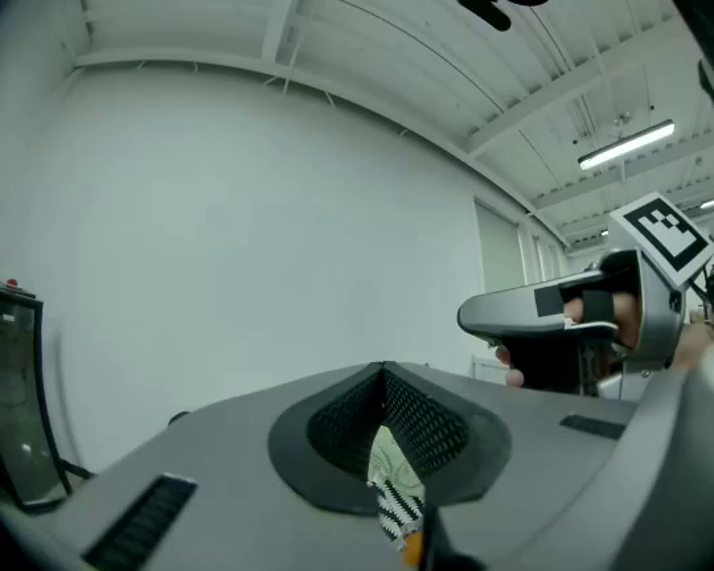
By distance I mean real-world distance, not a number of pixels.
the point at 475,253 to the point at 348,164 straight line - 1377 millimetres.
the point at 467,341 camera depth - 1482 millimetres.
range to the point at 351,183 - 1182 millimetres.
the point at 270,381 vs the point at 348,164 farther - The point at 348,164.
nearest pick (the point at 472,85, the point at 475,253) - The point at 472,85.
